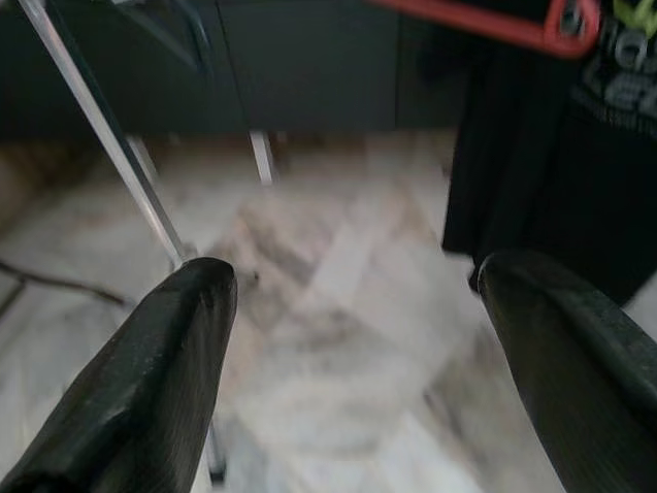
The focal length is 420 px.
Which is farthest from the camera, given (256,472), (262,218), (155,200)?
(262,218)

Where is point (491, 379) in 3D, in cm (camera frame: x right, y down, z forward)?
(31.6, 25.8, 79.7)

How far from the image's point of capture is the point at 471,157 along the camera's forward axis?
1.979 feet

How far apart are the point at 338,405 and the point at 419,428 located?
6.04 inches

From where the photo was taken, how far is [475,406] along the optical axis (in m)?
0.76

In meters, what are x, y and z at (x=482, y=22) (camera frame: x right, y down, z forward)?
(0.125, -0.183, 0.332)

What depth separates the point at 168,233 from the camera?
59.7 cm

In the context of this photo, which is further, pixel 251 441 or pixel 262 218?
pixel 262 218

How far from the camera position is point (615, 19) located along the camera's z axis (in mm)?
387

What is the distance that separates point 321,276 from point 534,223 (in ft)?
1.74

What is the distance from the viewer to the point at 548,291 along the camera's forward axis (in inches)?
2.96

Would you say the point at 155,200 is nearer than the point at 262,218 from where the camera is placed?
Yes

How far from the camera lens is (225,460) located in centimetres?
73.7

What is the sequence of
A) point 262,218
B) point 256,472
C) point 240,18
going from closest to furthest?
1. point 256,472
2. point 240,18
3. point 262,218

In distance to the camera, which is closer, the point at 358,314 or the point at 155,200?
the point at 155,200

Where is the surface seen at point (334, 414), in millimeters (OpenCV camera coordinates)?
(12, 317, 779)

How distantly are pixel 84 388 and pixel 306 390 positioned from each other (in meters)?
0.80

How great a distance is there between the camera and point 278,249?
1.08m

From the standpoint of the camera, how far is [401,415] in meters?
0.77

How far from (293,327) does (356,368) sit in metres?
0.17

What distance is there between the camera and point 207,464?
2.318ft

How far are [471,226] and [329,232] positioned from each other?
1.591 feet

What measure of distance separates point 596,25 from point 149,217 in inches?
20.90
